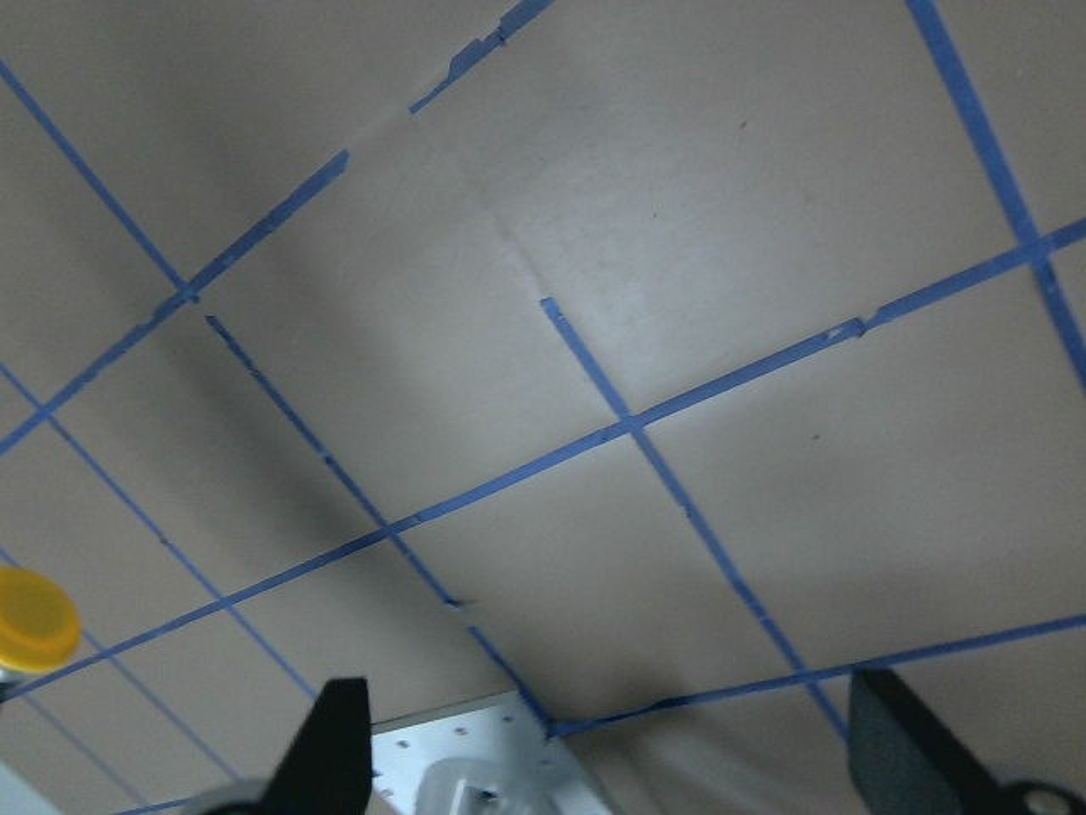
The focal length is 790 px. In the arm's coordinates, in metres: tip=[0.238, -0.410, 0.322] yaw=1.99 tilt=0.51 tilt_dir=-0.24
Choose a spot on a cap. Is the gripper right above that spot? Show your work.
Cap: at (46, 603)
Spot straight below the gripper: (759, 229)
Offset right in the picture ≈ -0.267 m
Offset up in the picture ≈ -0.107 m
Picture right, in the arm's axes = (cos(yaw), sin(yaw)) = (cos(1.99), sin(1.99)) = (-0.407, 0.913)
Picture up, in the arm's axes = (-sin(yaw), cos(yaw)) = (-0.913, -0.407)
Move = offset right × picture right + offset up × picture up = -0.267 × (-0.407, 0.913) + (-0.107) × (-0.913, -0.407) = (0.206, -0.200) m
Target = tip + move = (0.238, -0.410) + (0.206, -0.200) = (0.444, -0.610) m
Length of the move = √(0.206² + (-0.200)²) = 0.287 m
Lined up (within 0.02 m)? 0.287 ≥ 0.02, so no
